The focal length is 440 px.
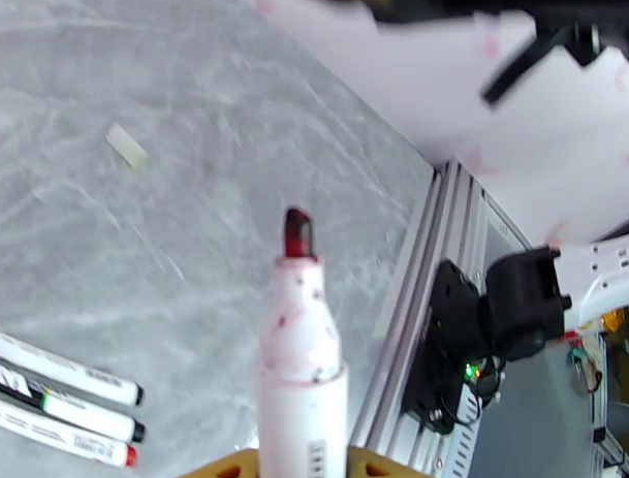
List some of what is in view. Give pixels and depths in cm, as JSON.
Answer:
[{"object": "small pale scrap", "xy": [126, 146], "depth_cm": 31.6}, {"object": "aluminium rail", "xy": [420, 267], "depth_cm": 47.0}, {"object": "white pen", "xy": [302, 391], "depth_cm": 6.2}]

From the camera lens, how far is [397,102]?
0.60m

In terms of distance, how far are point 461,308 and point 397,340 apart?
79mm

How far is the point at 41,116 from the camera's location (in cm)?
28.0

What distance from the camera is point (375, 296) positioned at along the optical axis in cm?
40.9

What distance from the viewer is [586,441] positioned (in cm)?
56.9

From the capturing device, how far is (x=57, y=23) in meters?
0.32

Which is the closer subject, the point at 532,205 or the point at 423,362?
the point at 423,362

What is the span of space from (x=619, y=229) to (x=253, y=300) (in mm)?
680

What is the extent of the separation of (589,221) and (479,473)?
49.2 cm

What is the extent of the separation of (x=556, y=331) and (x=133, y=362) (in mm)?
327

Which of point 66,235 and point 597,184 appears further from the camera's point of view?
point 597,184

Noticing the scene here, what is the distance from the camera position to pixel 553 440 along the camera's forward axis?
19.72 inches

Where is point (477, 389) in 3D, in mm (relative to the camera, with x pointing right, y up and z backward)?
(181, -165, -431)

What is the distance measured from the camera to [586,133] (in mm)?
544

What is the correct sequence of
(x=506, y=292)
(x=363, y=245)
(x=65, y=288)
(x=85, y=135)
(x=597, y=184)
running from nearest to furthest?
(x=65, y=288) < (x=85, y=135) < (x=506, y=292) < (x=363, y=245) < (x=597, y=184)

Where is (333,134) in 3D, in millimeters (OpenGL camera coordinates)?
(21, 118, -480)

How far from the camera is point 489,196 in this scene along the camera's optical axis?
65.9 centimetres
